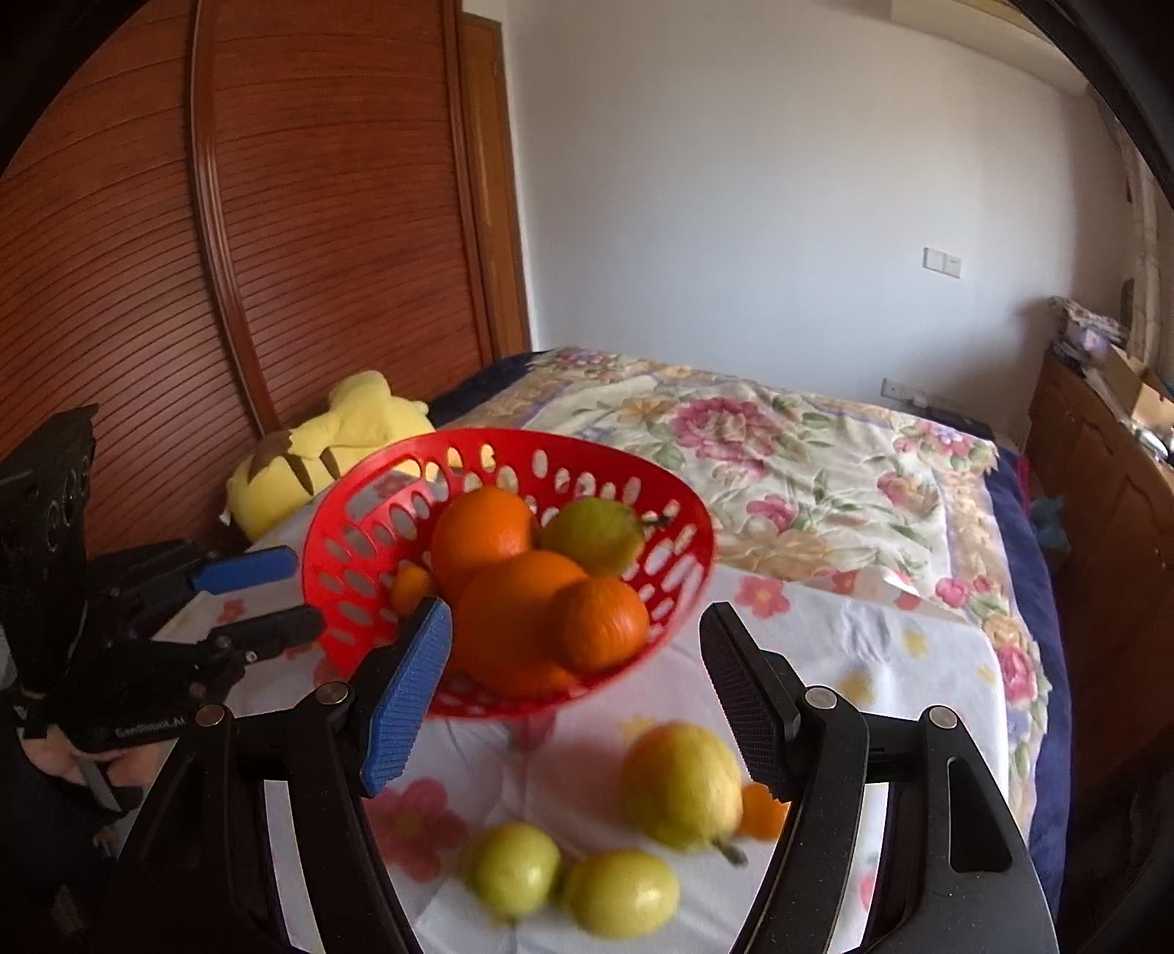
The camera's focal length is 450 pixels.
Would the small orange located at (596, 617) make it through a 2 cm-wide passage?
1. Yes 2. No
2.
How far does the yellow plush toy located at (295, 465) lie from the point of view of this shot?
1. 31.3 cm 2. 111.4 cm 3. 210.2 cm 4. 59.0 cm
4.
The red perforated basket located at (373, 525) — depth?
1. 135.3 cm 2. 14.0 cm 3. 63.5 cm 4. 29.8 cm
4.
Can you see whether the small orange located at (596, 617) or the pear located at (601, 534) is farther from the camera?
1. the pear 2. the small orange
1.
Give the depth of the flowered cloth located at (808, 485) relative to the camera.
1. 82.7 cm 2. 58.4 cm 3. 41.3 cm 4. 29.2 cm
1.
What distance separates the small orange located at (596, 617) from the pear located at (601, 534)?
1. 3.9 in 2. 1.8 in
1.
